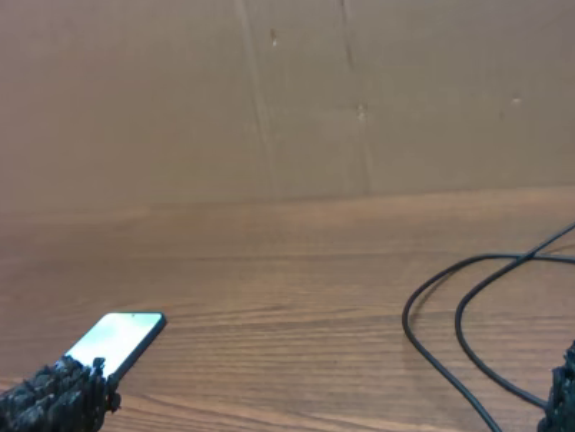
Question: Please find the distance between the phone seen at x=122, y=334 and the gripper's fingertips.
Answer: Around 408 millimeters

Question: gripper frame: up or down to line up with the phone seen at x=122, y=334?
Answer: Down

